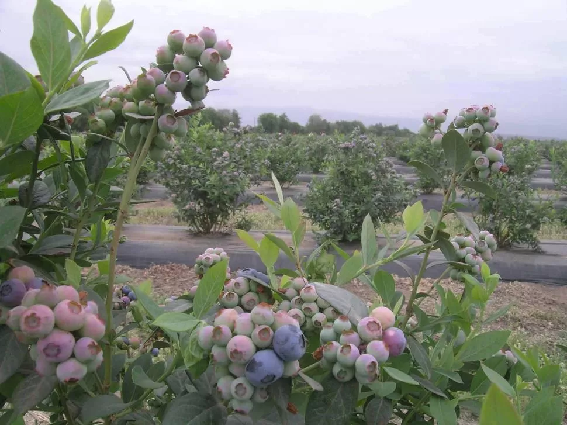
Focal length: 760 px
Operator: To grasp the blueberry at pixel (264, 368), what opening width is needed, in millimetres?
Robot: 16 millimetres wide.
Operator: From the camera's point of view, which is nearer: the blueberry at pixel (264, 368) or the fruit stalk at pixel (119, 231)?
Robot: That would be the blueberry.
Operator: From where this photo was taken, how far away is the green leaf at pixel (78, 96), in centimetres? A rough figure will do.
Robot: Its depth is about 37 centimetres.
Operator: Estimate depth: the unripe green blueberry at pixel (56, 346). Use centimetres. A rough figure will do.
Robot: 31 centimetres, roughly.
